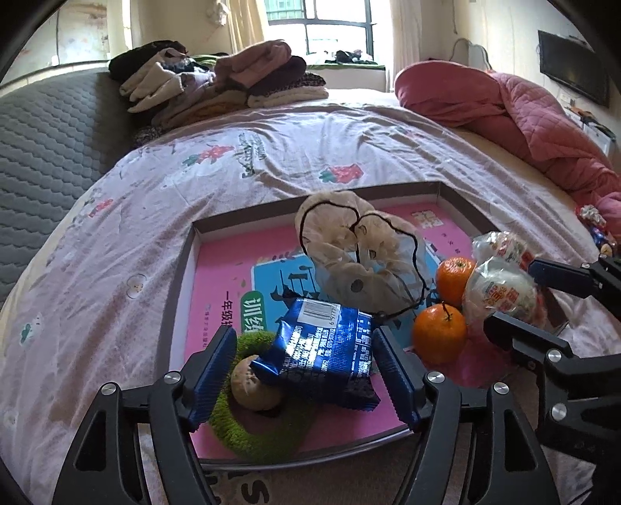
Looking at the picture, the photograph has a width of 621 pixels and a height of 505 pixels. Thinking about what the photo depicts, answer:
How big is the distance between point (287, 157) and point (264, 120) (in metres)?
0.325

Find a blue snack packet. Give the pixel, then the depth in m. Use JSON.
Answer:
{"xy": [330, 342], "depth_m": 0.118}

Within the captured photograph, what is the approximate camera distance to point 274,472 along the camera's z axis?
0.097 meters

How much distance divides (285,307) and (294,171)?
24.3 centimetres

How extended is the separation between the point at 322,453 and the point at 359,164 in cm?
37.7

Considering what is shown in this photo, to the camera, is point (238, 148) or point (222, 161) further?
point (238, 148)

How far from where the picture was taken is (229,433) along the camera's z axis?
0.325 feet

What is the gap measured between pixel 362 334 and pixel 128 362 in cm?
18.9

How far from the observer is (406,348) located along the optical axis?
0.482 ft

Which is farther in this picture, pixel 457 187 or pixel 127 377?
pixel 457 187

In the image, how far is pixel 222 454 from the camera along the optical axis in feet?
0.338

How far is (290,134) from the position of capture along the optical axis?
1.551 ft

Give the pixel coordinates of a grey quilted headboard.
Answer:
(47, 148)

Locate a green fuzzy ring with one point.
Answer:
[248, 435]

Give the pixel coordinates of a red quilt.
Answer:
[524, 113]

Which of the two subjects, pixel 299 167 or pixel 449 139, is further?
pixel 449 139

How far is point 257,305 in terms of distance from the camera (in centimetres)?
18.7

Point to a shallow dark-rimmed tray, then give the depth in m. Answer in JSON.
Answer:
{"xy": [186, 272], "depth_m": 0.202}

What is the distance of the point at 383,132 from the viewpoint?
456 mm

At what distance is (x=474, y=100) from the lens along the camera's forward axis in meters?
0.475

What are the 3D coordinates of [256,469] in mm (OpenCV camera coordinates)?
(-23, 95, 80)

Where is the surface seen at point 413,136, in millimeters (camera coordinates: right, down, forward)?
(238, -290, 440)
